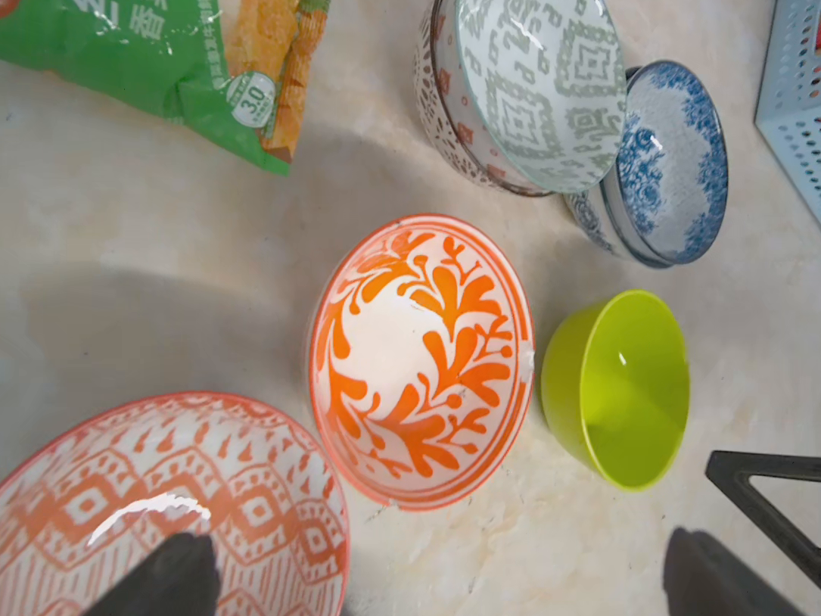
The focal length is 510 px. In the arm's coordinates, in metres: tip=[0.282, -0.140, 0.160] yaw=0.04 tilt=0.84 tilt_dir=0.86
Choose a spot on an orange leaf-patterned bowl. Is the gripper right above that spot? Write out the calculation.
Orange leaf-patterned bowl: at (424, 321)
Where the gripper would land: (235, 430)
Offset right in the image: about 0.098 m
Offset up in the image: about 0.034 m
Image right, in the arm's axes = (cos(yaw), sin(yaw)) = (cos(0.04), sin(0.04)) = (0.999, 0.040)
Image up, in the arm's axes = (-sin(yaw), cos(yaw)) = (-0.040, 0.999)
Move = offset right * image right + offset up * image up = 0.098 * (0.999, 0.040) + 0.034 * (-0.040, 0.999) = (0.097, 0.038) m
Goal = tip + move = (0.282, -0.140) + (0.097, 0.038) = (0.379, -0.102) m
Length of the move = sqrt(0.097^2 + 0.038^2) = 0.104 m
Lined up (within 0.02 m)? 0.104 >= 0.02, so no
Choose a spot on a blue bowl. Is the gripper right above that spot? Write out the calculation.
Blue bowl: at (671, 176)
Where the gripper would land: (235, 430)
Offset right in the image: about 0.287 m
Offset up in the image: about 0.125 m
Image right, in the arm's axes = (cos(yaw), sin(yaw)) = (cos(0.04), sin(0.04)) = (0.999, 0.040)
Image up, in the arm's axes = (-sin(yaw), cos(yaw)) = (-0.040, 0.999)
Move = offset right * image right + offset up * image up = 0.287 * (0.999, 0.040) + 0.125 * (-0.040, 0.999) = (0.282, 0.136) m
Goal = tip + move = (0.282, -0.140) + (0.282, 0.136) = (0.564, -0.004) m
Length of the move = sqrt(0.282^2 + 0.136^2) = 0.313 m
Lined up (within 0.02 m)? 0.313 >= 0.02, so no
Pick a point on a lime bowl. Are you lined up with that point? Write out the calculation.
Lime bowl: at (615, 365)
Where the gripper would land: (235, 430)
Offset right in the image: about 0.262 m
Offset up in the image: about 0.004 m
Image right, in the arm's axes = (cos(yaw), sin(yaw)) = (cos(0.04), sin(0.04)) = (0.999, 0.040)
Image up, in the arm's axes = (-sin(yaw), cos(yaw)) = (-0.040, 0.999)
Move = offset right * image right + offset up * image up = 0.262 * (0.999, 0.040) + 0.004 * (-0.040, 0.999) = (0.262, 0.014) m
Goal = tip + move = (0.282, -0.140) + (0.262, 0.014) = (0.544, -0.126) m
Length of the move = sqrt(0.262^2 + 0.014^2) = 0.262 m
Lined up (within 0.02 m)? 0.262 >= 0.02, so no
